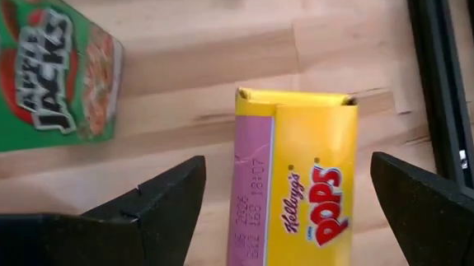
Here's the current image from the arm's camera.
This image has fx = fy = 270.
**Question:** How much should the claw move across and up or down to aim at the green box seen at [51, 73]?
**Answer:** Move 115 mm to the left and 31 mm up to align with the green box seen at [51, 73].

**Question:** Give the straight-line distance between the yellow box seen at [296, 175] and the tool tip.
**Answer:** 28 mm.

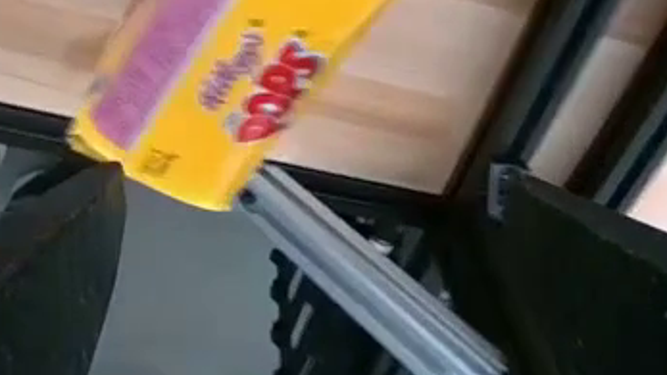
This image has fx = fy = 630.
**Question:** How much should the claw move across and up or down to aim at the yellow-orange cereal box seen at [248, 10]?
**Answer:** Move 13 mm to the left and 31 mm up to align with the yellow-orange cereal box seen at [248, 10].

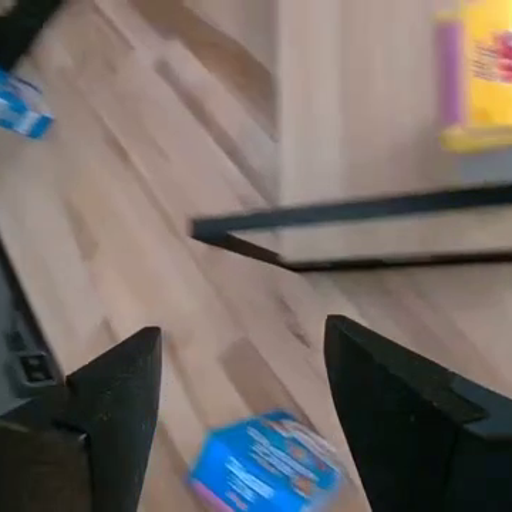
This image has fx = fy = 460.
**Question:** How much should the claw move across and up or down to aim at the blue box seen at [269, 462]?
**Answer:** Move 35 mm to the right and 177 mm down to align with the blue box seen at [269, 462].

